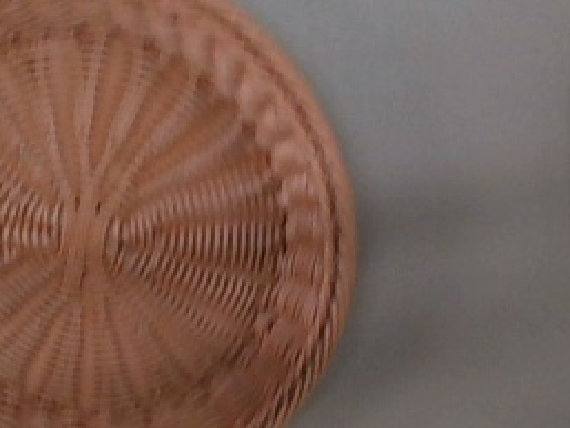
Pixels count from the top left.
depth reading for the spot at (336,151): 431 mm
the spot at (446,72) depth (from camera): 482 mm
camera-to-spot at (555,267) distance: 501 mm
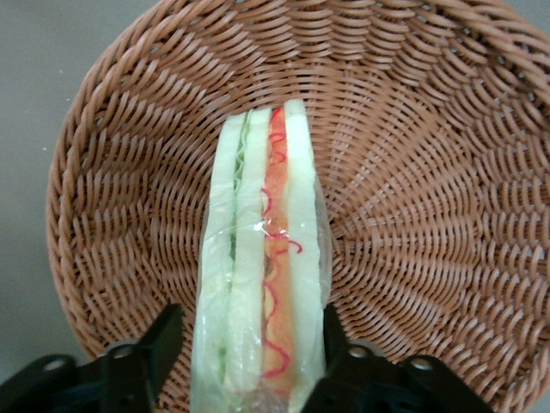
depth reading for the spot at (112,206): 203 mm
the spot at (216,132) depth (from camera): 207 mm
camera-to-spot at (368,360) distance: 108 mm
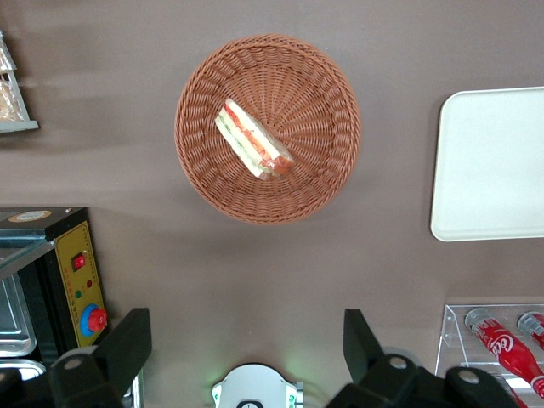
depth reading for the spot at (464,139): 562 mm
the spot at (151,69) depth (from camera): 544 mm
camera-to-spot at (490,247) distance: 623 mm
